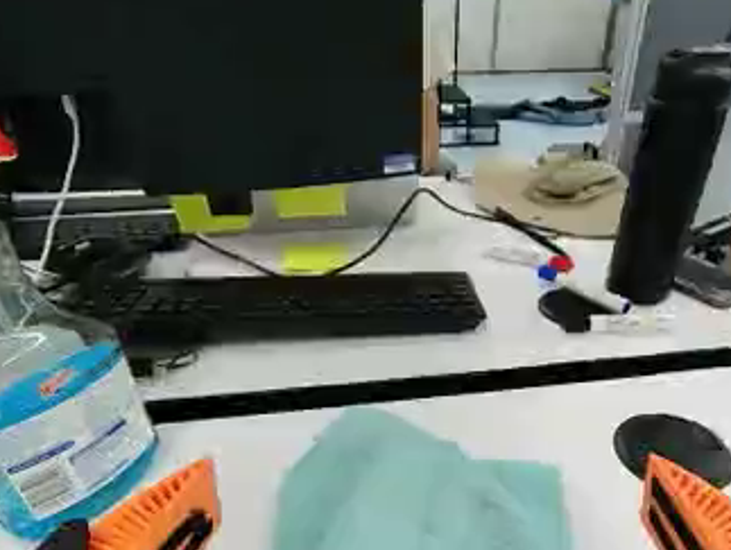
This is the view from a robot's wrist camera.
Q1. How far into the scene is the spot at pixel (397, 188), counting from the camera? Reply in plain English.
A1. Looking through the camera, the spot at pixel (397, 188) is about 77.8 centimeters away.

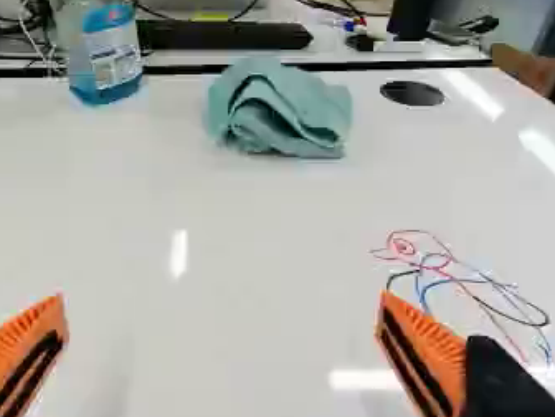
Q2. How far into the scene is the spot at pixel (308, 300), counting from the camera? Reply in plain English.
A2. Looking through the camera, the spot at pixel (308, 300) is about 29.9 centimeters away.

